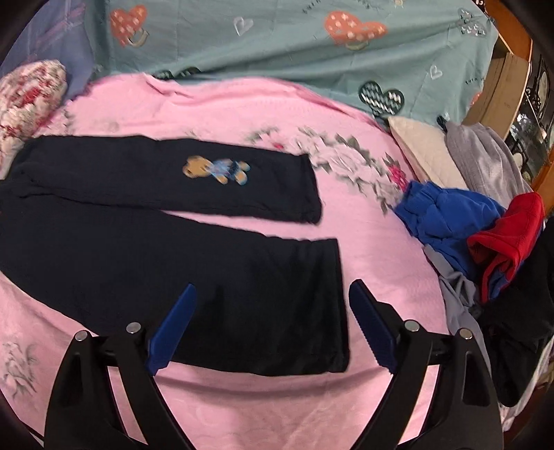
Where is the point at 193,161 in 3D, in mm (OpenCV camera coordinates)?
(-106, -85, 255)

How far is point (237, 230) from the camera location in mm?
208

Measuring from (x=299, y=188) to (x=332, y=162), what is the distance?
126 mm

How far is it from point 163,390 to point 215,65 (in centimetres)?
59.5

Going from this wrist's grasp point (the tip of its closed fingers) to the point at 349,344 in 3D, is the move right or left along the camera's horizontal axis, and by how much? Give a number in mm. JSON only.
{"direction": "right", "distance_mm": 66}

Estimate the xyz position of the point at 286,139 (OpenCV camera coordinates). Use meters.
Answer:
(0.020, -0.146, 0.340)

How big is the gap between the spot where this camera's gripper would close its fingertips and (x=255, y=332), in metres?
0.059

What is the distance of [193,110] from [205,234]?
0.931 ft

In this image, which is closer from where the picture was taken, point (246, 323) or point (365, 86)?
point (246, 323)

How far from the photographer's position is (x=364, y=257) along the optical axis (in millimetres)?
231

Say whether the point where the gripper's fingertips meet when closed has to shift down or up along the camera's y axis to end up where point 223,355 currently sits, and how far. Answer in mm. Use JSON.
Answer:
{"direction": "down", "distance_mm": 63}

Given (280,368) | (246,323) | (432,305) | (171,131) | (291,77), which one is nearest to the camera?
(280,368)

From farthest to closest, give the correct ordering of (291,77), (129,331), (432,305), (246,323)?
(291,77) > (432,305) > (246,323) > (129,331)

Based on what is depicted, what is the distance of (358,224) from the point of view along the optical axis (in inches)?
10.32

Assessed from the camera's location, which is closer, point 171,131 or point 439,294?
point 439,294

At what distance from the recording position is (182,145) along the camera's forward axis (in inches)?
10.64

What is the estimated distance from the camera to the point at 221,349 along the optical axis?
141 millimetres

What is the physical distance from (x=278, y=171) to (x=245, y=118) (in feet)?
0.543

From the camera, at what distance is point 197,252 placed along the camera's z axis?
183mm

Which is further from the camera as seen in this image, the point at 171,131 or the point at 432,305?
the point at 171,131

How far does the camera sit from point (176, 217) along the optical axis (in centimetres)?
20.2

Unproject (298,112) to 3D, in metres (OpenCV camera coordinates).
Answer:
(0.052, -0.241, 0.407)

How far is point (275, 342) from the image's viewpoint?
154 mm

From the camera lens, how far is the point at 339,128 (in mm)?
411

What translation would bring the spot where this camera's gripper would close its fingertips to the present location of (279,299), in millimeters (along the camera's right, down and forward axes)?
(3, 27, 48)

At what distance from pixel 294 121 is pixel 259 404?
1.414ft

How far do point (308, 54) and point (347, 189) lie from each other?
0.377 meters
